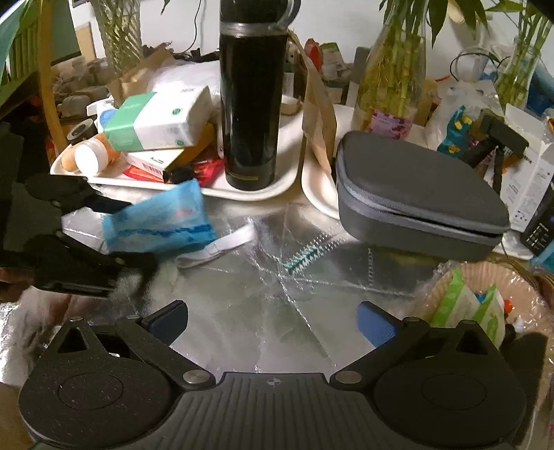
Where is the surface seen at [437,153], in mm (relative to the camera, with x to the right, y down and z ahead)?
(213, -114, 278)

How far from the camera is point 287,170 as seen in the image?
0.327 m

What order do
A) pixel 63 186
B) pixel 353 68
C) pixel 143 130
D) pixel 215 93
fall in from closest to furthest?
pixel 63 186 → pixel 143 130 → pixel 215 93 → pixel 353 68

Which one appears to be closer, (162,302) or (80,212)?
(162,302)

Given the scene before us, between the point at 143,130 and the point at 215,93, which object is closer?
the point at 143,130

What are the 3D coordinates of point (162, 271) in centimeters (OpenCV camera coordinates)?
(-11.5, 3.2, 24.9)

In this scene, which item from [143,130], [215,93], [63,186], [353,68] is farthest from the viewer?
[353,68]

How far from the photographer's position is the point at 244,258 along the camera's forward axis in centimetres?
26.4

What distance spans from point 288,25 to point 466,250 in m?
0.275

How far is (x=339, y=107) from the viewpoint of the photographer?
0.462 m

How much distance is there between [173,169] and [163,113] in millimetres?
73

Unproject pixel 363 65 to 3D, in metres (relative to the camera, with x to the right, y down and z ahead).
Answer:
(0.209, -0.414, 0.485)

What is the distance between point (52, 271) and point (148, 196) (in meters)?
0.182

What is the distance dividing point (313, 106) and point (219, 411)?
30.8 centimetres

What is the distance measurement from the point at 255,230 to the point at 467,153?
0.357m

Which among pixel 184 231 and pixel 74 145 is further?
pixel 74 145

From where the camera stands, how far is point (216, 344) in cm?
21.2

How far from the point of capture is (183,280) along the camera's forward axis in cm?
24.5

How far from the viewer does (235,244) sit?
268 millimetres

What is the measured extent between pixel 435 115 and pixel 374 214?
330 mm

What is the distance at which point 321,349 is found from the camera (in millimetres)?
214

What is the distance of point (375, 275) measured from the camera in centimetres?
25.9

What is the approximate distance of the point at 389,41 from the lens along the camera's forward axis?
0.266 metres
